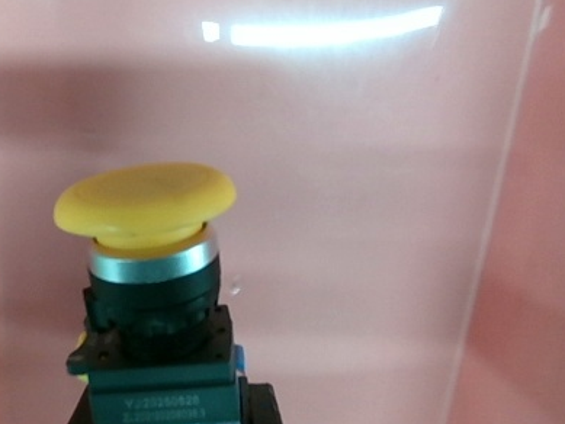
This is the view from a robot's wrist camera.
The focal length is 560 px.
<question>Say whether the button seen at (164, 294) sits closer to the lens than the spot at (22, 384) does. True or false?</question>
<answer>True</answer>
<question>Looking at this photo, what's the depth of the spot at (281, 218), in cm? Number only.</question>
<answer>24.7</answer>
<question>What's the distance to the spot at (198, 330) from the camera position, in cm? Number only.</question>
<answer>12.7</answer>
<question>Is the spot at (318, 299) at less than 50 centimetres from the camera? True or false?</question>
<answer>True</answer>
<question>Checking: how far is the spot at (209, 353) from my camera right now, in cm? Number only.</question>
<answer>12.5</answer>
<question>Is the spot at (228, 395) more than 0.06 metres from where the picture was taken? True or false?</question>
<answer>True</answer>
